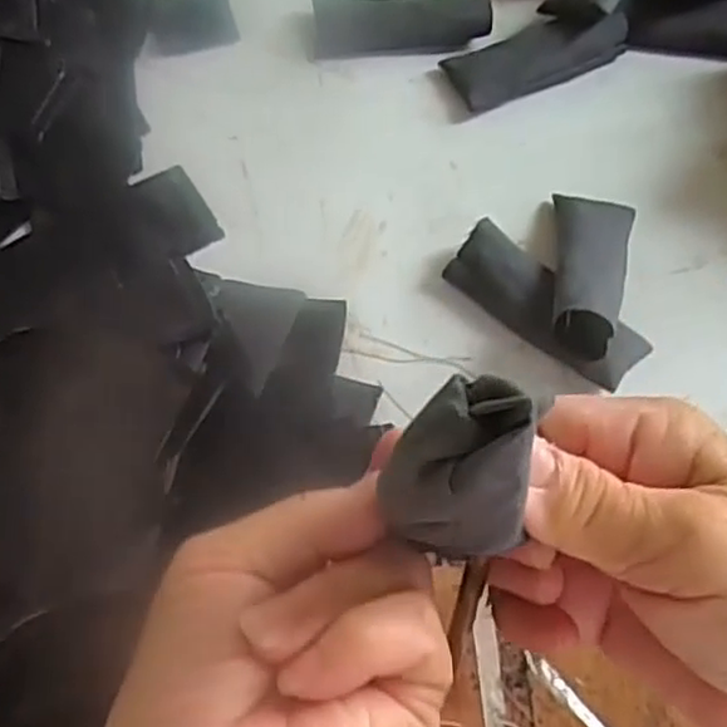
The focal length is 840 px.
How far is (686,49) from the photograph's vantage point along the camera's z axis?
53.1 centimetres

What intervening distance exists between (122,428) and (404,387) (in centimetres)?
13.5

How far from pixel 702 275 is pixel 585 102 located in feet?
0.42

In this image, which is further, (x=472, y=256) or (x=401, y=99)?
(x=401, y=99)

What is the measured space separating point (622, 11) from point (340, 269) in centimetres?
23.5

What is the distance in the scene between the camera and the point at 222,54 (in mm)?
523

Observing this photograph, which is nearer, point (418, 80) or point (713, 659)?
point (713, 659)

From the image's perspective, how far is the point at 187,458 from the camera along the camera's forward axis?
36.5 centimetres

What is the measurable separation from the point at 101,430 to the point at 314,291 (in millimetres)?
132

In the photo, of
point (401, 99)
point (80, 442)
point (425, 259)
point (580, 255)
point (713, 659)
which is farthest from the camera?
point (401, 99)

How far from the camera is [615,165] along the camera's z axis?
1.549 feet

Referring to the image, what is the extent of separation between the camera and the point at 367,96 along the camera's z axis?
1.672 feet

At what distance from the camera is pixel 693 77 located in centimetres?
51.6

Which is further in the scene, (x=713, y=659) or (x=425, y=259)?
(x=425, y=259)

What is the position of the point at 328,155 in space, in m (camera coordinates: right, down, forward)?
(-0.020, -0.120, 0.489)

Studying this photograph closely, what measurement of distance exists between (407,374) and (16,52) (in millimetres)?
285

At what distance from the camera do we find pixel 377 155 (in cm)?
48.8

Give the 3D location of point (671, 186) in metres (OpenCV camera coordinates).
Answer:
(0.168, -0.097, 0.466)

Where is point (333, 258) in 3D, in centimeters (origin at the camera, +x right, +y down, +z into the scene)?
(-1.6, -5.6, 45.2)

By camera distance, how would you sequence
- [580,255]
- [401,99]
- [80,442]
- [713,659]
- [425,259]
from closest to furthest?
[713,659] → [80,442] → [580,255] → [425,259] → [401,99]

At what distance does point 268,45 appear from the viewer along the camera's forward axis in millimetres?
528

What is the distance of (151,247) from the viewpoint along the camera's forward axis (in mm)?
448

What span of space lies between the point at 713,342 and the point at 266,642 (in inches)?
12.71
